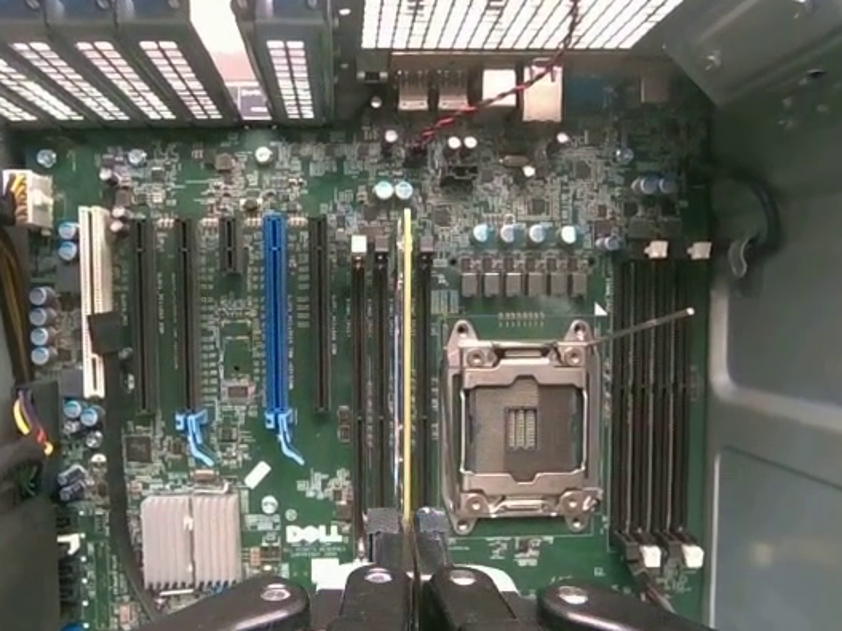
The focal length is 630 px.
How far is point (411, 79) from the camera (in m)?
0.28
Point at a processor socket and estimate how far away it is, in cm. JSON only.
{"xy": [521, 401], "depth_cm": 30.1}
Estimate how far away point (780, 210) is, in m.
0.26
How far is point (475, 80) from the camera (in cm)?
27.9
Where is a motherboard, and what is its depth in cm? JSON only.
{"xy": [373, 317], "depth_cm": 29.8}
